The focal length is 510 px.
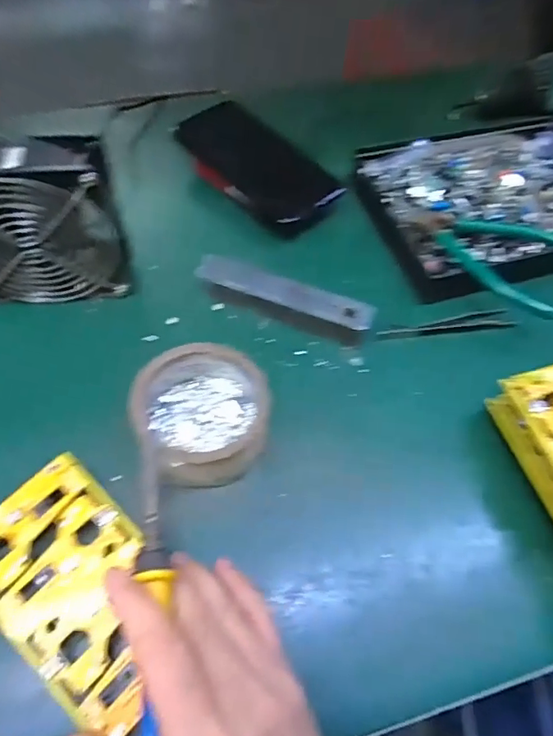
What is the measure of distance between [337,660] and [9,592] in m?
0.19

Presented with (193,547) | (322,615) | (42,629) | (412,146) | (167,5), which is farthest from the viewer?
(167,5)

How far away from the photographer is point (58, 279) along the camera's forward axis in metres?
0.38

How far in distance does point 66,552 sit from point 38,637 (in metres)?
0.04

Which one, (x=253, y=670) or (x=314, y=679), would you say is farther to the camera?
(x=314, y=679)

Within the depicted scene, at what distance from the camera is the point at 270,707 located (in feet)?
0.71

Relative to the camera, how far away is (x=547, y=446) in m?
0.31

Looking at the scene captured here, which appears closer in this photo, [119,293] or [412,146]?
[119,293]

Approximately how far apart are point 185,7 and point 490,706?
2695 millimetres

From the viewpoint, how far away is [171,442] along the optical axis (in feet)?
1.12

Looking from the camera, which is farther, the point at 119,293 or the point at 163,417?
the point at 119,293

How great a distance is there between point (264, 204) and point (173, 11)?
2.38m

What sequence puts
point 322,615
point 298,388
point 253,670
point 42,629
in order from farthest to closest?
point 298,388
point 322,615
point 42,629
point 253,670

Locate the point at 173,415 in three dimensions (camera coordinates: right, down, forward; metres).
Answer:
(-0.072, 0.033, 0.354)

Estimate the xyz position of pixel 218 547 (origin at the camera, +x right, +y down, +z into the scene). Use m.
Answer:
(-0.039, 0.121, 0.341)

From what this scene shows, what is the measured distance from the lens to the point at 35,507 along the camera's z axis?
0.30 m

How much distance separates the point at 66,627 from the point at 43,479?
84 millimetres

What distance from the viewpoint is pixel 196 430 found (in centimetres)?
34.5

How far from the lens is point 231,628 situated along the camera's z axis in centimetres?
25.0

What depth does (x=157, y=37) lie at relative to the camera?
7.655ft

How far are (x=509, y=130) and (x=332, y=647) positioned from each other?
0.50 m

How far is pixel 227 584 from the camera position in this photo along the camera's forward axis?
28.2cm

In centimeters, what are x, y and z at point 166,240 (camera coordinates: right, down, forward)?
(-9.7, -11.2, 44.8)
